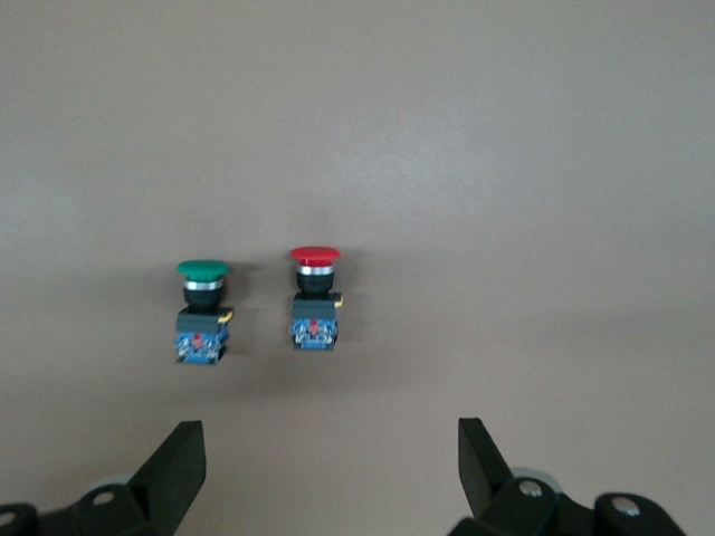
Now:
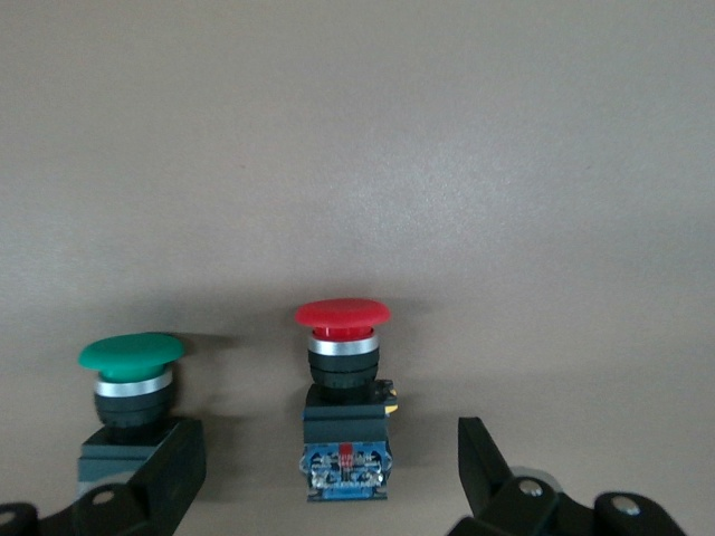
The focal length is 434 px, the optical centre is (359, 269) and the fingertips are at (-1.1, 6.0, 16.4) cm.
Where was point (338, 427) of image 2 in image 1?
[310, 311]
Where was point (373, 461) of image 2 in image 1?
[327, 330]
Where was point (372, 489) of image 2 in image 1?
[326, 344]
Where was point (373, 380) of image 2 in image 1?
[330, 289]
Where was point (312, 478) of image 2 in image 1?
[295, 337]
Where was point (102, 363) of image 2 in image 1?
[189, 270]
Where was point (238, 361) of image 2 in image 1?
[258, 277]
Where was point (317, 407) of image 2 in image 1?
[299, 300]
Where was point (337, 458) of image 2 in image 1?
[309, 327]
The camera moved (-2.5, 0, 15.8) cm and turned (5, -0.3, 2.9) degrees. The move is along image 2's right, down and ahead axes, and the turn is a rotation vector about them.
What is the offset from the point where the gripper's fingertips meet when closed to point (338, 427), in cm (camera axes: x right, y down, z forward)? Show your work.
In image 1: (310, 311)
Lens distortion: small
Corrected for the turn = (310, 311) rotated by (-5, 0.3, -2.9) degrees = (315, 352)
Parallax in y = 352 − 427 = -75 px
Pixels from centre = 352 − 269 = 83 px
Depth = (focal length × move down − pixels from centre × move ahead) / parallax = (434 × 0 − 83 × 15.8) / (-75) = (0 − 1311.4) / (-75) = -1311.4 / (-75) = 17.5 cm
Right of the camera = (x − centre x) × depth / focal length = (338 − 359) × 17.5 / 434 = -0.8 cm
Down from the camera = (y − centre y) × depth / focal length = (427 − 269) × 17.5 / 434 = 6.4 cm
Offset = (right, down, depth) − fingertips = (-0.8, 6.4, 17.5) − (-1.1, 6.0, 16.4) = (0.3, 0.4, 1.1) cm
Between the fingers? maybe
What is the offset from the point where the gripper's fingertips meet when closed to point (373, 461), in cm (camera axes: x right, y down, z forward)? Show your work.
In image 1: (327, 330)
Lens distortion: small
Corrected for the turn = (327, 330) rotated by (-5, 0.3, -2.9) degrees = (333, 371)
Parallax in y = 371 − 461 = -90 px
Pixels from centre = 371 − 269 = 102 px
Depth = (focal length × move down − pixels from centre × move ahead) / parallax = (434 × 0 − 102 × 15.8) / (-90) = (0 − 1611.6) / (-90) = -1611.6 / (-90) = 17.9 cm
Right of the camera = (x − centre x) × depth / focal length = (373 − 359) × 17.9 / 434 = 0.6 cm
Down from the camera = (y − centre y) × depth / focal length = (461 − 269) × 17.9 / 434 = 7.9 cm
Offset = (right, down, depth) − fingertips = (0.6, 7.9, 17.9) − (-1.1, 6.0, 16.4) = (1.7, 1.9, 1.5) cm
Between the fingers? no
